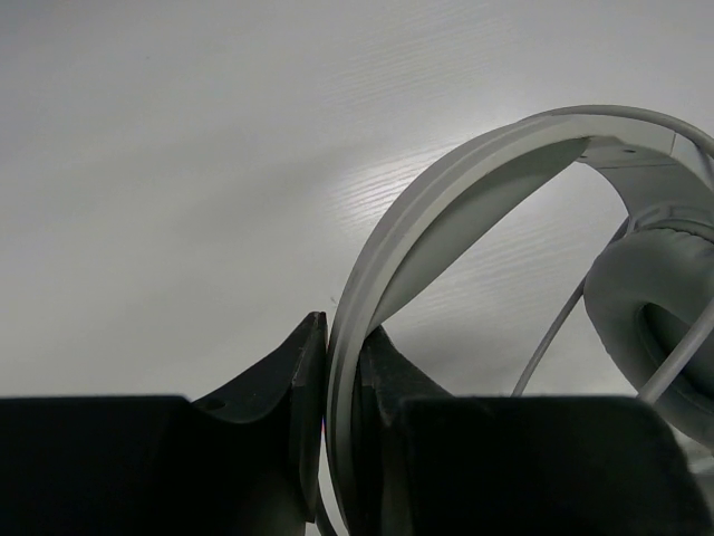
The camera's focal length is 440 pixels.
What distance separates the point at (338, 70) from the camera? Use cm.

37.1 centimetres.

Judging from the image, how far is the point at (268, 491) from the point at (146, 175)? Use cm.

36.2 centimetres.

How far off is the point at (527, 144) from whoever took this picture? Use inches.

4.6 inches.

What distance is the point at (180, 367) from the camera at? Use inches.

13.4 inches.

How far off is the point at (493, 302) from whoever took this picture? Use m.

0.342 metres.

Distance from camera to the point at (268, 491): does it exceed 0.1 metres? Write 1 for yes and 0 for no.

0

